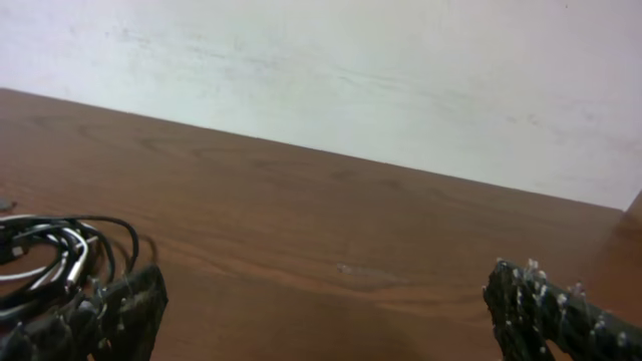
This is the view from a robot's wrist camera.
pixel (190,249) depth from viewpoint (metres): 0.350
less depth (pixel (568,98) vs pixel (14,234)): pixel (14,234)
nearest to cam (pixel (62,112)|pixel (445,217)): pixel (445,217)
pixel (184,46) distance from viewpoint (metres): 0.573
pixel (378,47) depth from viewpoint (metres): 0.540
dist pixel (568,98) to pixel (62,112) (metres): 0.894
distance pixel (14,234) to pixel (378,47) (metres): 0.527
